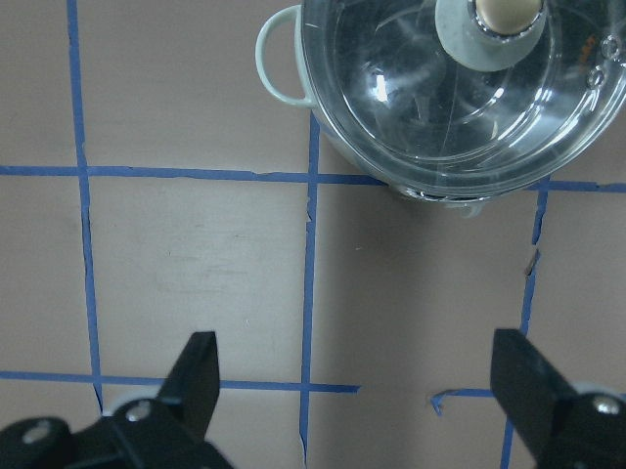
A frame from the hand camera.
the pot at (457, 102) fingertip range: 30.5 centimetres
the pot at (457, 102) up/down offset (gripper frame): up: 10.1 centimetres
